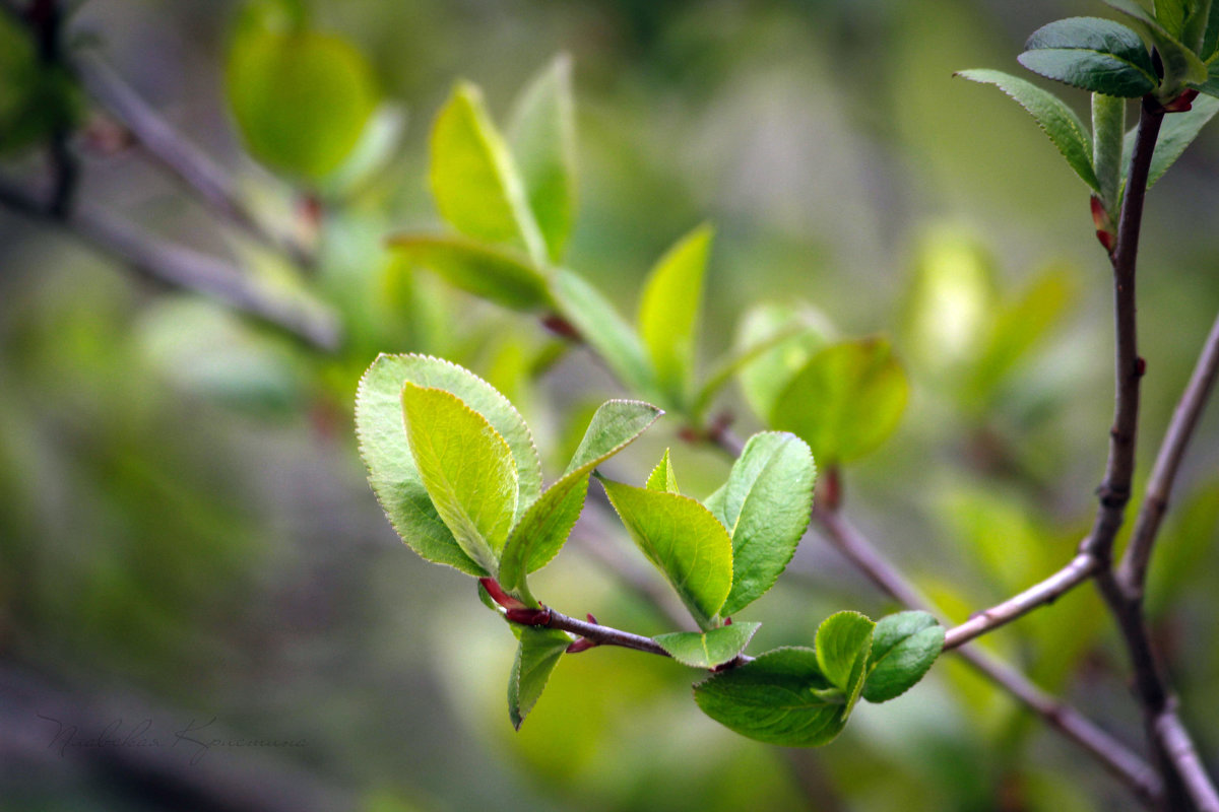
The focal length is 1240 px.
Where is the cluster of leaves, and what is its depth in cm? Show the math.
Location: (693, 545)
Endpoints: (356, 414), (912, 682)
Apparent size = √((912 - 356)² + (682 - 414)²) = 617 px
Actual size ≈ 9.4 cm
Distance = focal length · actual size / apparent size = 1240 · 9.4 / 617 = 18.9 cm
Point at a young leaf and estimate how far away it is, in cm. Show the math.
Location: (402, 465)
Endpoints: (400, 355), (468, 572)
Apparent size = √((468 - 400)² + (572 - 355)²) = 227 px
Actual size ≈ 3.5 cm
Distance = focal length · actual size / apparent size = 1240 · 3.5 / 227 = 19.1 cm
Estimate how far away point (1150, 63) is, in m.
0.179
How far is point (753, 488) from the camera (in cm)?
19.6
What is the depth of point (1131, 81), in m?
0.177
